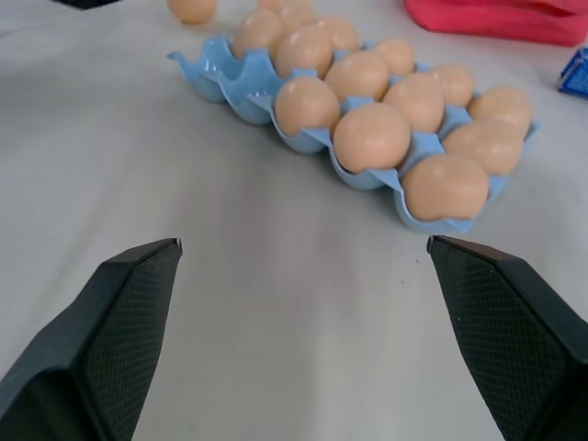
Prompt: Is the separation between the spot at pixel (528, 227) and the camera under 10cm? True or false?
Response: false

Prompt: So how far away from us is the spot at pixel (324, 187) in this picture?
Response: 22.9cm

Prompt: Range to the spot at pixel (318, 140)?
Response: 20.6cm

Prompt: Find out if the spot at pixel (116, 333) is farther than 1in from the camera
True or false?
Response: true

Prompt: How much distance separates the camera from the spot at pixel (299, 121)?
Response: 21.5cm

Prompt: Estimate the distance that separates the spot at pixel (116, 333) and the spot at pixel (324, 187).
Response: 17.7cm

